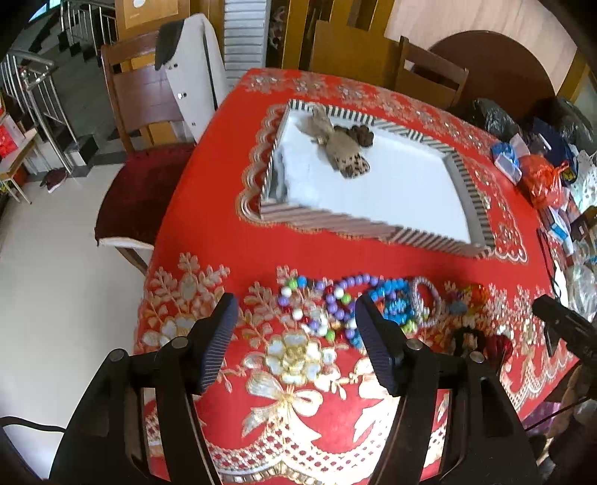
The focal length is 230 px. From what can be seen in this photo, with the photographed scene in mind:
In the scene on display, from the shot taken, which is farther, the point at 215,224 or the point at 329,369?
the point at 215,224

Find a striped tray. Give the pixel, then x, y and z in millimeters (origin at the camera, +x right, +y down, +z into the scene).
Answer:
[336,224], at (43, -21, 239)

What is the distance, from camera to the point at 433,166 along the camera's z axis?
0.351m

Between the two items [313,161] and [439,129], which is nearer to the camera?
[313,161]

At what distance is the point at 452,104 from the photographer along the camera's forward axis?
0.774m

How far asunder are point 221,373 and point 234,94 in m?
0.482

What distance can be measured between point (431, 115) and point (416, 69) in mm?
680

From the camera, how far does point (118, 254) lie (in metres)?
0.945

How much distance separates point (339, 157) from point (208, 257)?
0.207 meters

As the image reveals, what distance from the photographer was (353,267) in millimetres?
239

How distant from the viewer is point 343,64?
76.1 cm

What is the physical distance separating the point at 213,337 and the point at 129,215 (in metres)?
0.708

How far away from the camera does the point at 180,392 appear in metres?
0.051

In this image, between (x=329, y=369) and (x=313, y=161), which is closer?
(x=329, y=369)

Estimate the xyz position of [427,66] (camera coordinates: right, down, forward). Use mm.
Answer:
(580, -780, 656)

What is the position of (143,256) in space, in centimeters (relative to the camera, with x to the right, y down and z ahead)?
(-72.2, 6.1, 92.2)

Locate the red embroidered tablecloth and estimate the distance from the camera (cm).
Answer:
[231,246], 23.3 cm

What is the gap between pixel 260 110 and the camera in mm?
366

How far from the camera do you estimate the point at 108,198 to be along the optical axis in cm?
59.8
